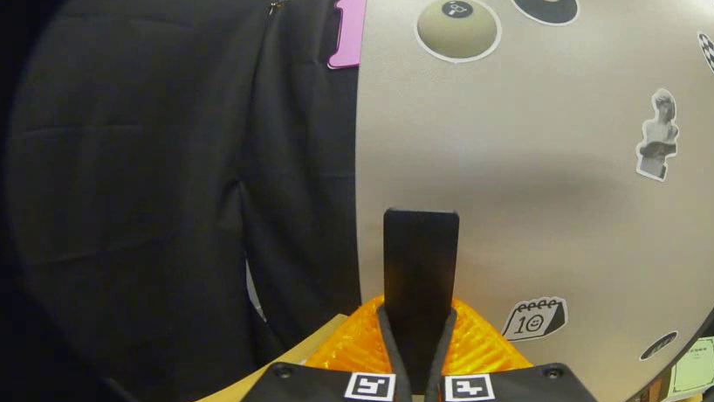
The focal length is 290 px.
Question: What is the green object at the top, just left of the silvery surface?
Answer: It's pink, not green.

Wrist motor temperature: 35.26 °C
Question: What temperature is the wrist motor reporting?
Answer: The wrist motor is reporting 35.26 °C.

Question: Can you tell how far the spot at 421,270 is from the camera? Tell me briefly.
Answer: Roughly 11.9 cm.

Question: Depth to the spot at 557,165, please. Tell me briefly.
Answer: I'd say 12.0 cm.

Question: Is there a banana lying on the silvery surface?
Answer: No

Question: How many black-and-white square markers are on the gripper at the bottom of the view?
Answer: Two

